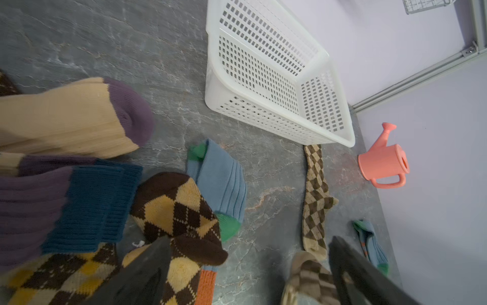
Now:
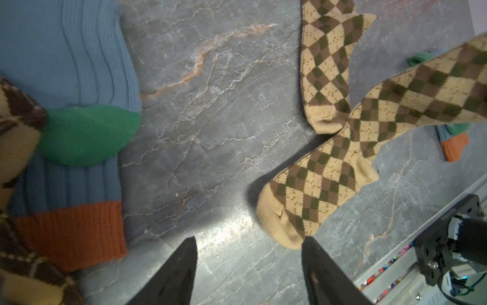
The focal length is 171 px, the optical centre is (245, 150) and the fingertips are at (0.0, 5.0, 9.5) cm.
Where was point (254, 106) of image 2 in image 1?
[281, 230]
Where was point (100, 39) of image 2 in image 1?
[240, 187]
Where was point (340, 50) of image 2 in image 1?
[321, 210]
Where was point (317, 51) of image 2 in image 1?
[311, 208]
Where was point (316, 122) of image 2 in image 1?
[307, 248]
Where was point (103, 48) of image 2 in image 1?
[239, 191]
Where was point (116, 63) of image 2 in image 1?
[241, 198]
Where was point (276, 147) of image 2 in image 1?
[288, 259]
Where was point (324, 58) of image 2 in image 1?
[314, 212]
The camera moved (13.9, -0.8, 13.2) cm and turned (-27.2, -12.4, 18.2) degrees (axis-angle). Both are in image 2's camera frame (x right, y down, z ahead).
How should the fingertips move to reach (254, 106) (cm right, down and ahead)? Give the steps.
Match in image 1: (281, 230)
Lens distortion: small
Corrected for the turn = (281, 230) rotated by (27.2, 12.4, -18.2) degrees = (328, 127)
Shift in x = 328 − 254 = 74 px
Pixels from centre = 328 − 245 = 83 px
Depth = (focal length × move right − pixels from centre × move ahead) / shift = (171 × 13.9 − 83 × 13.2) / 74 = (2376.9 − 1095.6) / 74 = 1281.3 / 74 = 17.3 cm
Right of the camera ≈ 0.8 cm
Down from the camera ≈ -4.2 cm
From the fingertips = (right, down, depth) − fingertips = (0.8, -4.2, 17.3) − (0.0, 5.0, 9.5) = (0.8, -9.2, 7.8) cm
Would the fingertips close on that exact spot? no
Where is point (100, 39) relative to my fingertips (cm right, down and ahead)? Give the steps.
Match in image 1: (240, 187)
Lens distortion: small
Corrected for the turn = (240, 187) rotated by (27.2, 12.4, -18.2) degrees = (277, 99)
Shift in x = 277 − 100 = 177 px
Pixels from centre = 277 − 245 = 32 px
Depth = (focal length × move right − pixels from centre × move ahead) / shift = (171 × 13.9 − 32 × 13.2) / 177 = (2376.9 − 422.4) / 177 = 1954.5 / 177 = 11.0 cm
Right of the camera ≈ -9.3 cm
Down from the camera ≈ -6.6 cm
From the fingertips = (right, down, depth) − fingertips = (-9.3, -6.6, 11.0) − (0.0, 5.0, 9.5) = (-9.3, -11.6, 1.5) cm
Would the fingertips close on that exact spot? no
